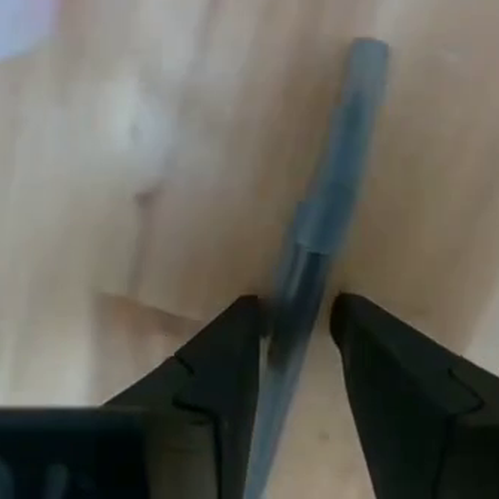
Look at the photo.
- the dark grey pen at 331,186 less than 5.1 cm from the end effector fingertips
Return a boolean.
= True
